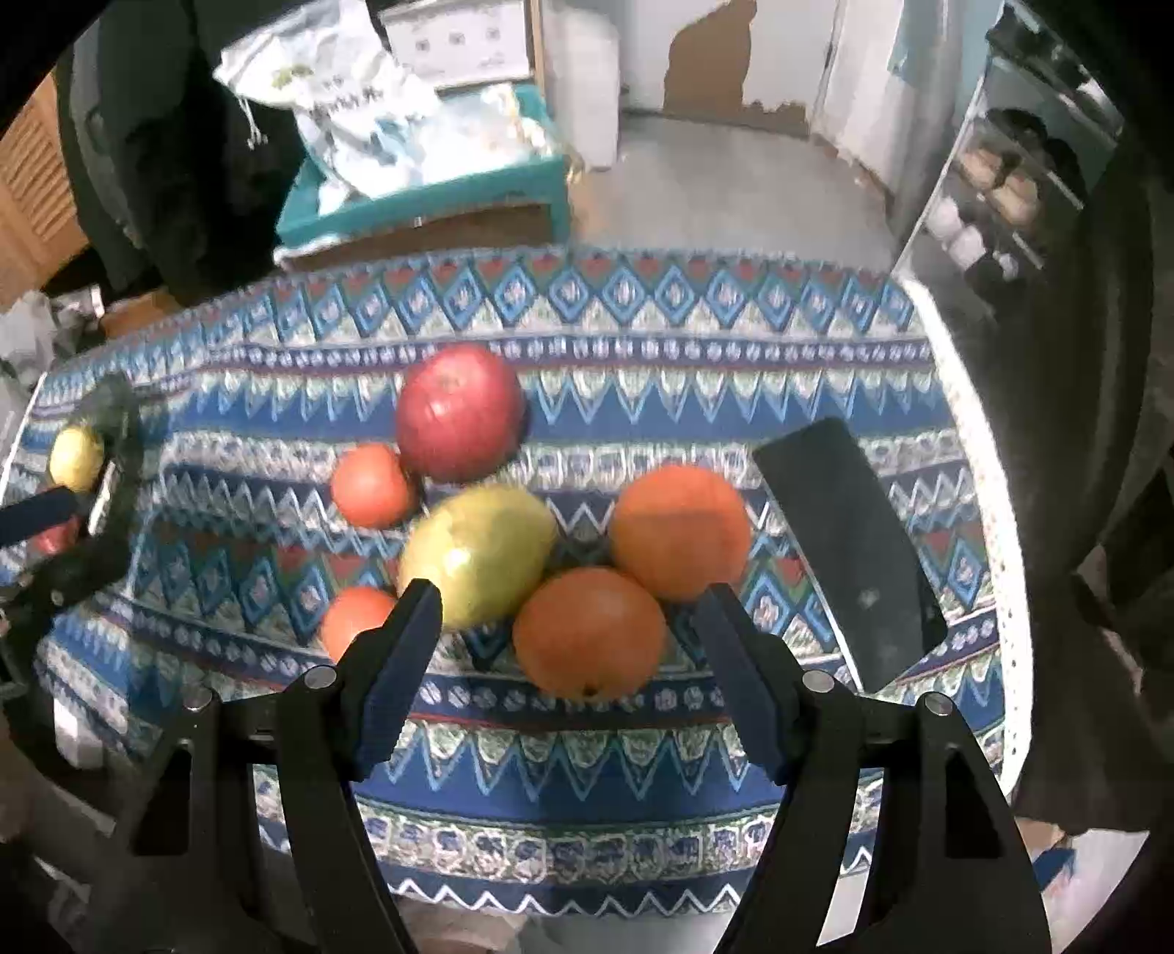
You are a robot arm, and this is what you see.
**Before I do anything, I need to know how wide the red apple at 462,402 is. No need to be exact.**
I'd say 0.06 m.

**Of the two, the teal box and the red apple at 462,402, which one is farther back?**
The teal box.

